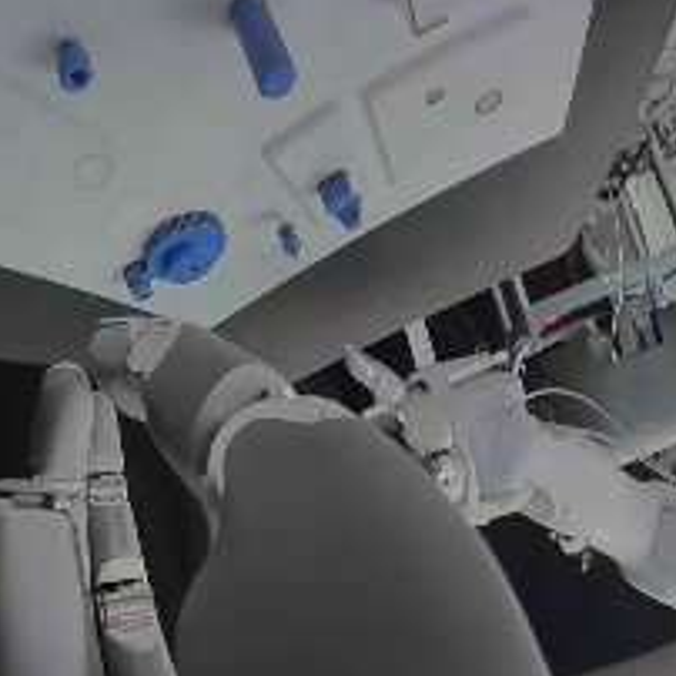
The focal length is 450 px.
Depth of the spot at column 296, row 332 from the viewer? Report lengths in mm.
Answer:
618 mm
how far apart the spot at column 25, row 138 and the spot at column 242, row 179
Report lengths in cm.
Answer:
14.2 cm
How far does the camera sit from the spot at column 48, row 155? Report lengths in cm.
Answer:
19.6 cm
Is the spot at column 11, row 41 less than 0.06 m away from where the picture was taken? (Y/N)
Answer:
N
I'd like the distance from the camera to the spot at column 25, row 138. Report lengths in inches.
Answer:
7.1 in
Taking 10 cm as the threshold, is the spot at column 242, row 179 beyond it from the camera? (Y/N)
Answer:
Y
